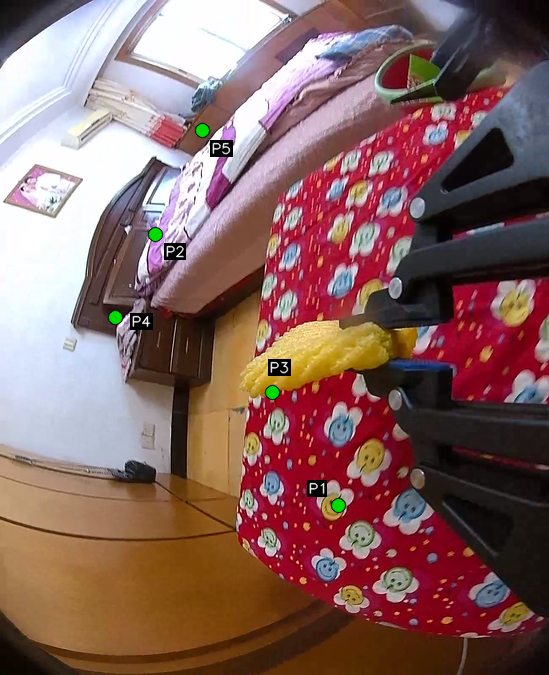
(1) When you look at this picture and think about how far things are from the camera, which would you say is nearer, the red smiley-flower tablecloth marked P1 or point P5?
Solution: The red smiley-flower tablecloth marked P1 is closest.
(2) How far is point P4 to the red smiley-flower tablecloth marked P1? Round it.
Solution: The distance is about 1.9 meters.
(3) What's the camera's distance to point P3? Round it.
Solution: It's about 0.1 meters away.
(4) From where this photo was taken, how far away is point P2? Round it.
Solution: Close to 1.5 meters.
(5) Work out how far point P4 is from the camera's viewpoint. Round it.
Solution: I'd say 1.6 meters.
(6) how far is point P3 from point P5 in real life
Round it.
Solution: Roughly 3.5 meters.
